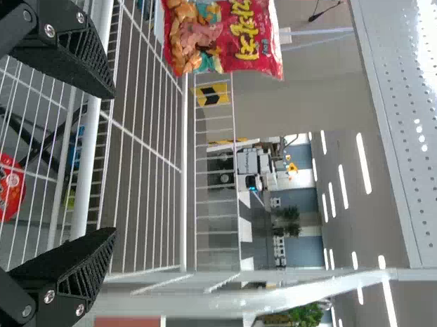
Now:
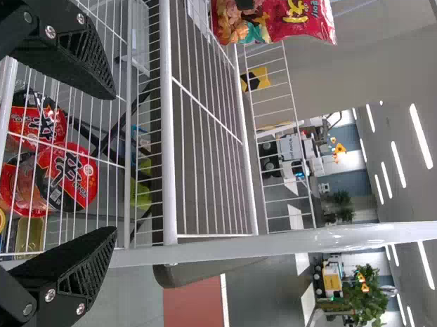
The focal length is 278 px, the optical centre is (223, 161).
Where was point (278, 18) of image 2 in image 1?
[230, 54]
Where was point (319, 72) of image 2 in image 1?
[276, 96]
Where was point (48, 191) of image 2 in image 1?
out of view
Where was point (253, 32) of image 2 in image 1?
[207, 63]
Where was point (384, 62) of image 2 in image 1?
[335, 96]
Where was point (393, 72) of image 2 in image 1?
[342, 106]
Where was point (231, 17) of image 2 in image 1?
[185, 48]
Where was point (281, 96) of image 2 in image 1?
[239, 114]
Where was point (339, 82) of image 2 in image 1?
[294, 108]
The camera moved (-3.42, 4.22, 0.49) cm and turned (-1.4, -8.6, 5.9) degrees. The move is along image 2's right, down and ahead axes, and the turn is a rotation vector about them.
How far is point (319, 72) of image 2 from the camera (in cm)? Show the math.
In image 1: (276, 96)
Lens distortion: small
Corrected for the turn = (276, 96) rotated by (1.4, 8.6, -5.9) degrees = (313, 78)
Parallax in x = 313 - 319 = -6 px, too small to triangulate
Depth: about 166.3 cm
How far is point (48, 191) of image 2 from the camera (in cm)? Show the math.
In image 1: out of view, so can't triangulate
Depth: about 48.8 cm
